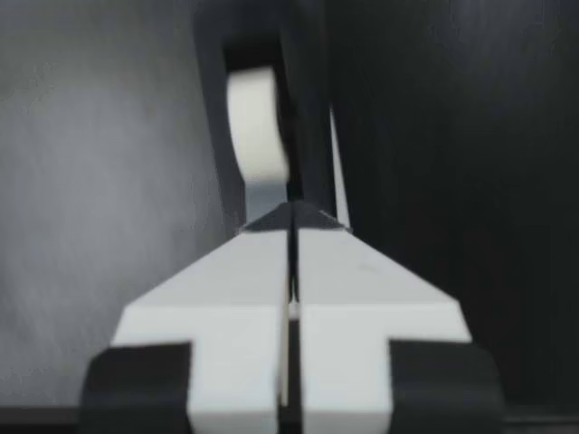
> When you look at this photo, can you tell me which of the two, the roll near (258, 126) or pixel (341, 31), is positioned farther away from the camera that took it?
pixel (341, 31)
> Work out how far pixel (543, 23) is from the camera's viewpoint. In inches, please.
11.5 inches
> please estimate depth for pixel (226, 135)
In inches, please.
10.7 inches
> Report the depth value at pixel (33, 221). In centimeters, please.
33.0 centimeters
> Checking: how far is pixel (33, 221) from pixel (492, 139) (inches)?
10.1 inches
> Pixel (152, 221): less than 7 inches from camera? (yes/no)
no
